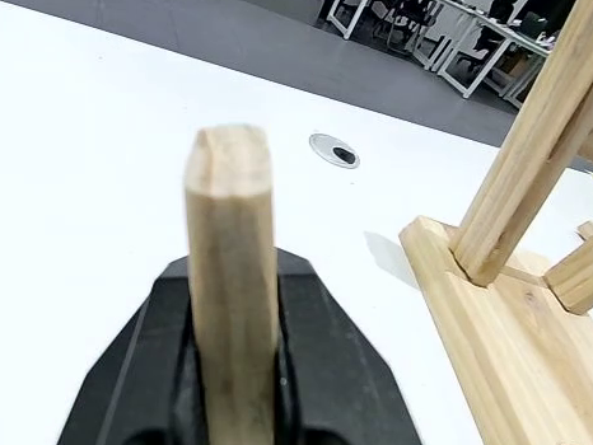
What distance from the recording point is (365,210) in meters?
0.358

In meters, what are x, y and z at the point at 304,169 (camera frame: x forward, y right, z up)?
(0.363, 0.007, 0.049)

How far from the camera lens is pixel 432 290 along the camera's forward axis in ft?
0.941

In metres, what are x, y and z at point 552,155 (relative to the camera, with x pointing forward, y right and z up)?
(0.245, 0.151, 0.039)

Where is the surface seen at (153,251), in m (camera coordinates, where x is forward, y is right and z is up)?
(0.220, -0.084, -0.017)

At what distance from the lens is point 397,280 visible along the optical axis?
30.0cm

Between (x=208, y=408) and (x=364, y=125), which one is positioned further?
(x=364, y=125)

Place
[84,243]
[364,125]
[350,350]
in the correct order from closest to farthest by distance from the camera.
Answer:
[350,350] → [84,243] → [364,125]

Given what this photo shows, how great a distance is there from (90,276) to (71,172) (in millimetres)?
89

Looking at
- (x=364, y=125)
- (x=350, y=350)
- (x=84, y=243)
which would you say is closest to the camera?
(x=350, y=350)

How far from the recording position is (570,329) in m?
0.299

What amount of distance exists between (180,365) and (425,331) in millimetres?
242

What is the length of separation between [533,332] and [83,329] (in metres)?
0.283

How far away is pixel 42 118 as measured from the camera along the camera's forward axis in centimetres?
26.8

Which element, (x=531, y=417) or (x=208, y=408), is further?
(x=531, y=417)

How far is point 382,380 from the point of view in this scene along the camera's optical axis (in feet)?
0.187

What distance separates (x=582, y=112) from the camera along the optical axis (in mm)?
232

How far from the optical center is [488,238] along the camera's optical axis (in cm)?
27.5

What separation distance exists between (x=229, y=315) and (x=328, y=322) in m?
0.017

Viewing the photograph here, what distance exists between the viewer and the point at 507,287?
0.996 ft

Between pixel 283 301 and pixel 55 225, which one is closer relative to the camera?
pixel 283 301

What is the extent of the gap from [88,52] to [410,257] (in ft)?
1.118

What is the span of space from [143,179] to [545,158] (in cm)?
25.6
